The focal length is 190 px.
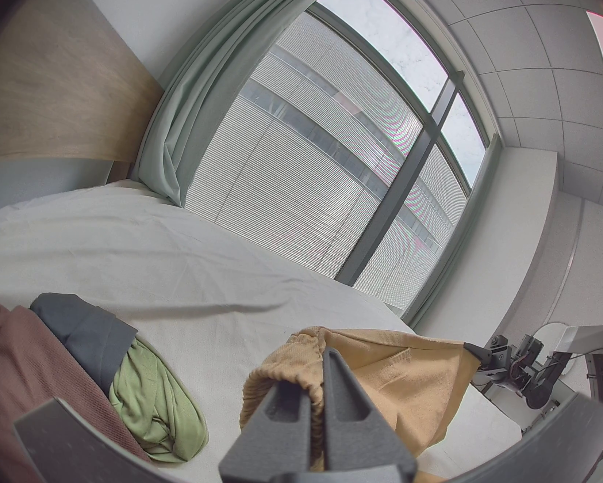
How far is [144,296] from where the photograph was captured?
0.918ft

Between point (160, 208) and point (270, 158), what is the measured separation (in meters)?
0.65

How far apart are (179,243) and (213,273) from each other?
16.7 centimetres

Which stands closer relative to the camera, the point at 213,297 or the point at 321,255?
the point at 213,297

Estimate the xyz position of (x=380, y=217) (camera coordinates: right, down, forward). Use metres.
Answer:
(0.625, -0.197, 1.413)

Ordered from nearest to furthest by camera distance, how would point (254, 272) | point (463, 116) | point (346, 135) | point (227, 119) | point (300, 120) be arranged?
point (254, 272) → point (227, 119) → point (300, 120) → point (346, 135) → point (463, 116)

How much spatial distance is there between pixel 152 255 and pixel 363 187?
1.33 m

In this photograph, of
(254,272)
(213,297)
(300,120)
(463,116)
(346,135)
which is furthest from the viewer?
(463,116)

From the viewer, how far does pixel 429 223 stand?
5.131 feet

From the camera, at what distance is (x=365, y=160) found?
50.92 inches

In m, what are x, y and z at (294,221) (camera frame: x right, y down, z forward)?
(-0.047, -0.132, 1.224)

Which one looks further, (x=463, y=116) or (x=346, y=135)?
(x=463, y=116)

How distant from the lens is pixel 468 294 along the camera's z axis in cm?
141.9

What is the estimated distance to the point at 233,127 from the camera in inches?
36.43

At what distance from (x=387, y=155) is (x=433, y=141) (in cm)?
46.8

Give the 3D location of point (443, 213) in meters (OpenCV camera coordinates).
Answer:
(1.428, -0.299, 1.600)

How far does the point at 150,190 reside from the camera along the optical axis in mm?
764

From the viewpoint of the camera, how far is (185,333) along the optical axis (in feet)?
0.91

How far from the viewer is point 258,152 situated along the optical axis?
1022 millimetres

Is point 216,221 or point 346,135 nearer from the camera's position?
point 216,221

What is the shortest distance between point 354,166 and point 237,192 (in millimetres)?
817

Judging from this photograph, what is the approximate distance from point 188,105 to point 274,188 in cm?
63.7

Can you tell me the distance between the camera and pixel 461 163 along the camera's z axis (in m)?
1.58
